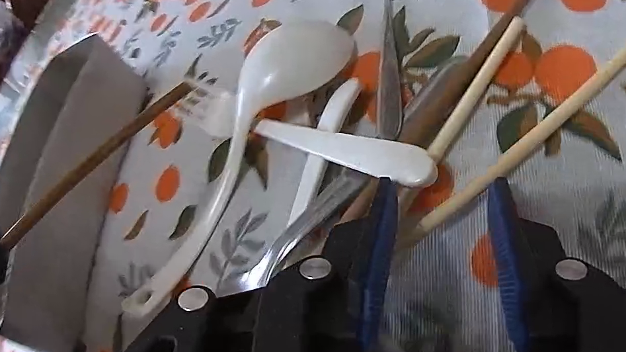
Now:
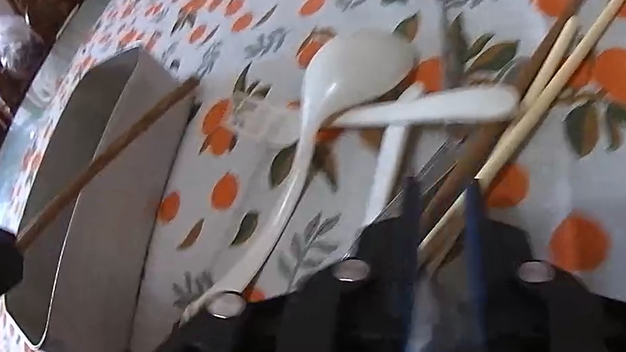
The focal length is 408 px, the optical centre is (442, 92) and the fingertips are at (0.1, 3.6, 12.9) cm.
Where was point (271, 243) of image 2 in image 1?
[204, 238]
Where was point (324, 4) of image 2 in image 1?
out of view
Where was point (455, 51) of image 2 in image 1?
[395, 45]
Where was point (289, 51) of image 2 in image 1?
[237, 42]
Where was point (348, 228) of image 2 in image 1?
[274, 226]
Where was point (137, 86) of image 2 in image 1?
[90, 76]
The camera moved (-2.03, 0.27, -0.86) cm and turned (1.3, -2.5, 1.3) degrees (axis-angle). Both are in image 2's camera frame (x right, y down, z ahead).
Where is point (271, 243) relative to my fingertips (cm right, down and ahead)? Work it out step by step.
Match in image 1: (204, 238)
Lens distortion: too large to triangulate
Depth ~ 16.0 cm
Right of the camera ~ -7.6 cm
Down from the camera ~ 6.7 cm
From the fingertips = (right, down, depth) - fingertips = (-7.6, 6.7, 16.0) - (0.1, 3.6, 12.9) = (-7.7, 3.1, 3.1) cm
Is that point where the fingertips would close? no
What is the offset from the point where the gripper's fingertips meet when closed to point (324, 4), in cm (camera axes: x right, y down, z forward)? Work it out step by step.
Match in image 1: out of view, so can't triangulate
Depth ~ 25.7 cm
Right of the camera ~ -7.8 cm
Down from the camera ~ -5.8 cm
From the fingertips = (right, down, depth) - fingertips = (-7.8, -5.8, 25.7) - (0.1, 3.6, 12.9) = (-7.9, -9.4, 12.8) cm
Is that point where the fingertips would close? no
